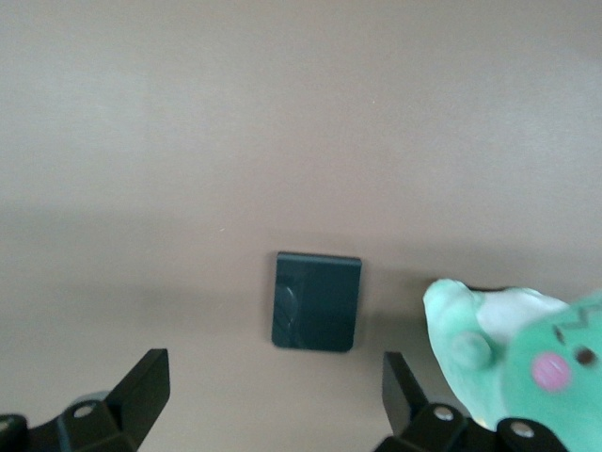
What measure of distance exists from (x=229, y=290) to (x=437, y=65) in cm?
25.8

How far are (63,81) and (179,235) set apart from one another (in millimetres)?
158

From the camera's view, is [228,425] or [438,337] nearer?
[438,337]

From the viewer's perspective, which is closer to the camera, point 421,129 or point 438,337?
point 438,337

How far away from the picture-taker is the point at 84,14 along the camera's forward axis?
29.2cm

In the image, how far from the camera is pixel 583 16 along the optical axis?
0.940 feet

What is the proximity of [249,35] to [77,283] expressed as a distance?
0.862 ft

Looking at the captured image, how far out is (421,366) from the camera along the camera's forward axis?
0.332m

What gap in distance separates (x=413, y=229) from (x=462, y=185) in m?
0.055

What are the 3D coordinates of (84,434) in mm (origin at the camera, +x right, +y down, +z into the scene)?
(-58, 55, 96)

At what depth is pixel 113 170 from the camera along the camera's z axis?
310 mm

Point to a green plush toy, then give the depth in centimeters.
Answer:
[509,347], 20.7 centimeters

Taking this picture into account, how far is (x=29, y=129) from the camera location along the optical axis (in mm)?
305

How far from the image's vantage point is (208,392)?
339 millimetres

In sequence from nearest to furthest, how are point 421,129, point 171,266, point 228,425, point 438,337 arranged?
point 438,337 → point 421,129 → point 171,266 → point 228,425

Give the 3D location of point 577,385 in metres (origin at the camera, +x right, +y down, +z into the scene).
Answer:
(0.127, 0.073, 0.167)

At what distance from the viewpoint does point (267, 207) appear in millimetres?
313

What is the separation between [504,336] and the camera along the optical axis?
224mm
